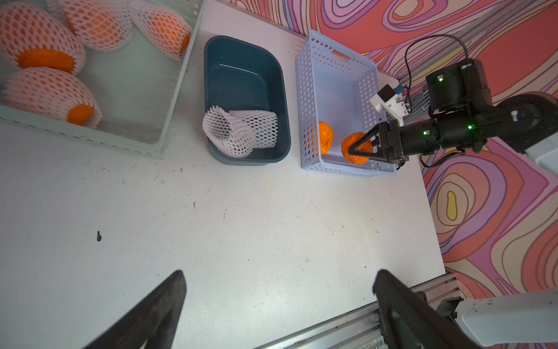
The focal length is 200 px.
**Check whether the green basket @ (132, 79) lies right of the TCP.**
No.

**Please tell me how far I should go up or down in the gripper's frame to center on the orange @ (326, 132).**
1.7 in down.

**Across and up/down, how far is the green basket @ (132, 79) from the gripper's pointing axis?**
10.3 in to the left and 2.7 in up.

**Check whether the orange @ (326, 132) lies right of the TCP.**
Yes.

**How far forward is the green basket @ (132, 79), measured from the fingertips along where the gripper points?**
12.4 in.

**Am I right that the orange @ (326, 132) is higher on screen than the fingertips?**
Yes.

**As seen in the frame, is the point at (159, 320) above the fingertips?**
No.

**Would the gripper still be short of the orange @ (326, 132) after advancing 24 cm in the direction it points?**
Yes.

